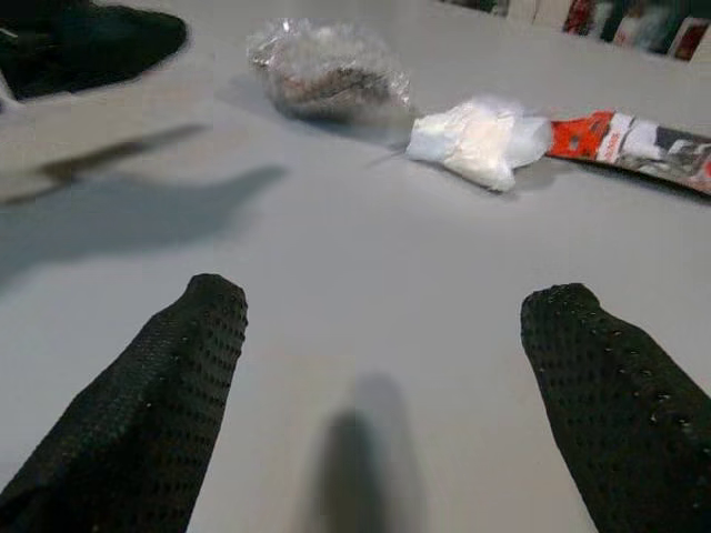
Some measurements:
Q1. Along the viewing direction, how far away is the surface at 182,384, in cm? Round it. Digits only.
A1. 7

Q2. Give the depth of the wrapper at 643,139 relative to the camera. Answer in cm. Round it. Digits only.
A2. 29

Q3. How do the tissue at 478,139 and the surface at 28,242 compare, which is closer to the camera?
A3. surface at 28,242

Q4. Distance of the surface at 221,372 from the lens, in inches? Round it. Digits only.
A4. 3

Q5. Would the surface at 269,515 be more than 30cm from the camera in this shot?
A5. nope

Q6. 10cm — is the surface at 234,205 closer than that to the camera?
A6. nope

